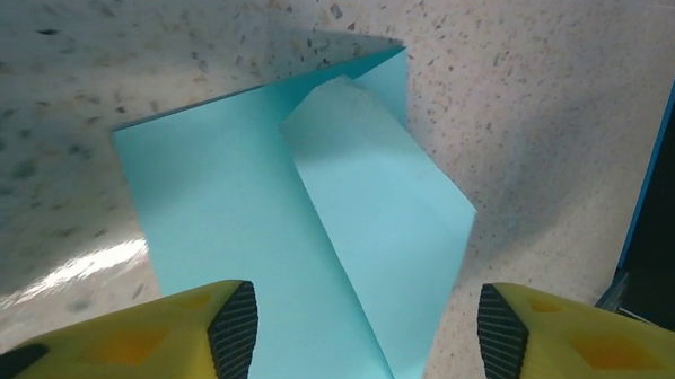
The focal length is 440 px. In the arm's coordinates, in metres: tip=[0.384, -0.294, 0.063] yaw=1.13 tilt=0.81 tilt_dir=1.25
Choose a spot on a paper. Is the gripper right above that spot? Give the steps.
Paper: pixel (234, 203)
Where the gripper would land: (244, 216)
Gap right in the picture ≈ -0.003 m
Gap up in the picture ≈ 0.005 m
Picture right, in the arm's axes = (cos(yaw), sin(yaw)) = (cos(1.13), sin(1.13)) = (0.427, 0.904)
Picture up, in the arm's axes = (-sin(yaw), cos(yaw)) = (-0.904, 0.427)
Move = gap right * picture right + gap up * picture up = -0.003 * (0.427, 0.904) + 0.005 * (-0.904, 0.427) = (-0.006, -0.001) m
New position = tip + move = (0.384, -0.294) + (-0.006, -0.001) = (0.378, -0.295) m
Distance to move = sqrt((-0.006)^2 + (-0.001)^2) = 0.006 m
Lined up (within 0.02 m)? 0.006 < 0.02, so yes
